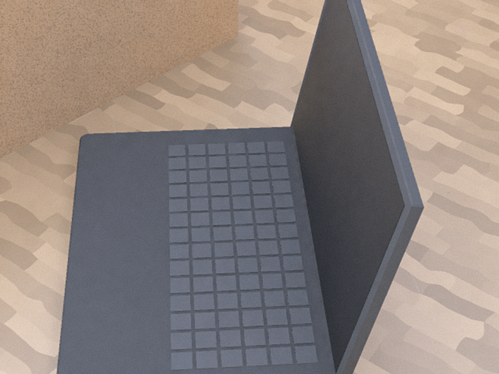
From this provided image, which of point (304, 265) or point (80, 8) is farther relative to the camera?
point (80, 8)

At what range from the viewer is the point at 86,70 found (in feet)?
2.98

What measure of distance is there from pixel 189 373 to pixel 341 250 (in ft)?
0.48

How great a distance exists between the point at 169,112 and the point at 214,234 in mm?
194

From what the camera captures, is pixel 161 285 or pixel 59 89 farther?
pixel 59 89

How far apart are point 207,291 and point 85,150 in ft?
0.70

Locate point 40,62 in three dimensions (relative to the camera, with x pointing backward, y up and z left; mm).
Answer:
(-862, 116, 196)

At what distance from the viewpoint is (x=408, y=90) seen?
0.98m

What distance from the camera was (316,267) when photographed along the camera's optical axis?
76.4 cm

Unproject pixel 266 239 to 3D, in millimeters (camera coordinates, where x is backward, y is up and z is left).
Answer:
(-796, -45, -14)

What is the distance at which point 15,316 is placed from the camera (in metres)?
0.74

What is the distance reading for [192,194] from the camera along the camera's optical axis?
835 millimetres

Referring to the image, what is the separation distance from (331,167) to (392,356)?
15.7 centimetres

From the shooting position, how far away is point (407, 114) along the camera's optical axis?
0.95 m

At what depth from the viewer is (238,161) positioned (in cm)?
86.9

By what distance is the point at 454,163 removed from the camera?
89.2cm

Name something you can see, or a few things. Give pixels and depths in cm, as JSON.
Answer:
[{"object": "laptop", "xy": [245, 231], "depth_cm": 80.2}]
